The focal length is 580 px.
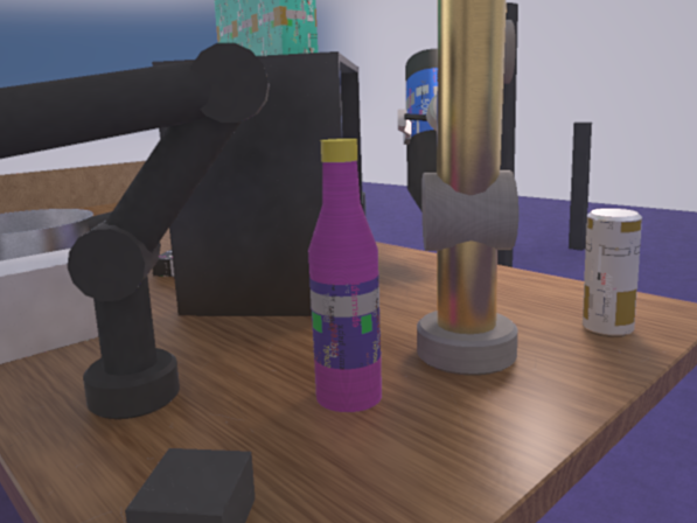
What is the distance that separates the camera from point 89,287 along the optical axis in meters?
0.481

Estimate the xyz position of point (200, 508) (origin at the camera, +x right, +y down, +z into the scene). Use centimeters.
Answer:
(-8.5, 14.1, 33.9)

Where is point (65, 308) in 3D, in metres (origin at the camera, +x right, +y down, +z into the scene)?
(-0.325, 0.054, 0.665)

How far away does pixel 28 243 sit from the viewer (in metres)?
0.759

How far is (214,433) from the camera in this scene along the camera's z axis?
48.4 centimetres

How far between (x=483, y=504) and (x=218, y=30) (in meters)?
0.739

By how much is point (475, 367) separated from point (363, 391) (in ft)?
0.399

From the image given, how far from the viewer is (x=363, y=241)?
48.2 cm

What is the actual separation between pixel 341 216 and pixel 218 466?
8.26 inches

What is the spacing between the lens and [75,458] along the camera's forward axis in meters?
0.456

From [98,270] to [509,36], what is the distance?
0.526 metres

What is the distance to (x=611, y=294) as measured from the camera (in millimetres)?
631

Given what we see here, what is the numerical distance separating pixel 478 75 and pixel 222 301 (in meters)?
0.426

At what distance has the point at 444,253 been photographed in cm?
57.0

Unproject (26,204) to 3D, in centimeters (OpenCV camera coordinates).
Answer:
(-88.7, -15.6, 157.4)

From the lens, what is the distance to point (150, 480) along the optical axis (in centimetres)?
36.5

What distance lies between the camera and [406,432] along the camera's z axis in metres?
0.477
